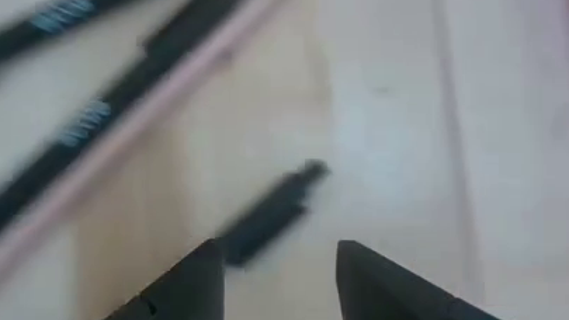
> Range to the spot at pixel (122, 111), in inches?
about 5.6 in
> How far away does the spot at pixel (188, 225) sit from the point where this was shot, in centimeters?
about 14.8 cm
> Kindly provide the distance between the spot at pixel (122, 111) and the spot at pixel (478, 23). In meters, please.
about 0.127 m
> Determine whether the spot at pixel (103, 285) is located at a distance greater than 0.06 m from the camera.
yes
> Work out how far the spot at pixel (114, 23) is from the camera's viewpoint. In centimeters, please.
about 15.3 cm
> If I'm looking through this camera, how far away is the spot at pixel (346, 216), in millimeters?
about 155 mm
